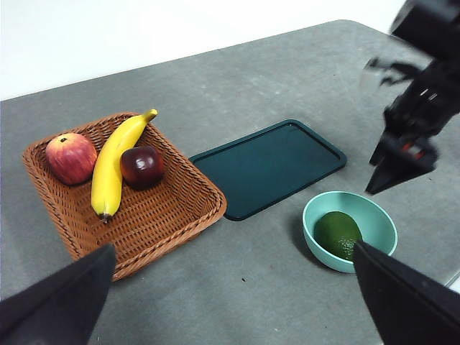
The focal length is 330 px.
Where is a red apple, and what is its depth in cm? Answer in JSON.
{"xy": [70, 154], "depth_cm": 47.9}
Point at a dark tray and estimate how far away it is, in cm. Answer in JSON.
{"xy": [261, 168], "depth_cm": 57.7}
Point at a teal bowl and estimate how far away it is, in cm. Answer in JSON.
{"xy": [376, 226], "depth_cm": 44.9}
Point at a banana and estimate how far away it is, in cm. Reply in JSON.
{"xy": [106, 187], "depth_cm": 46.9}
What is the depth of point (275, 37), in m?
1.013
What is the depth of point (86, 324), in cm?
10.3
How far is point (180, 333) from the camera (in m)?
0.375
